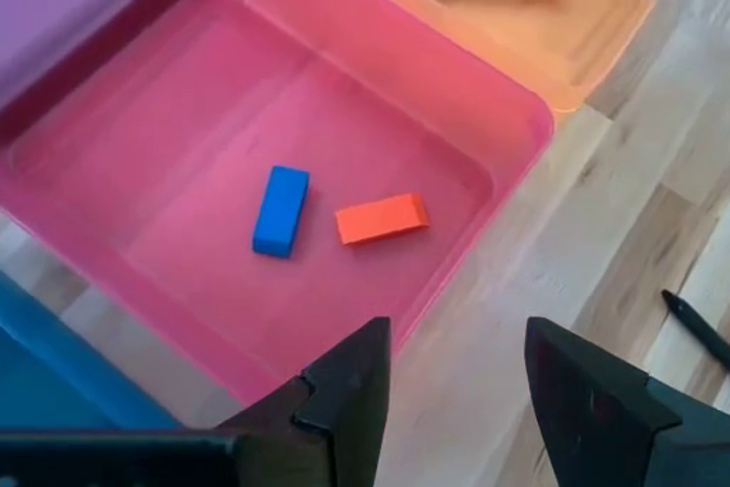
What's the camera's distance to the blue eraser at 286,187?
25.6 cm

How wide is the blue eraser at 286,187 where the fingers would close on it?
2.2 cm

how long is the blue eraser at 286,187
5.0 cm

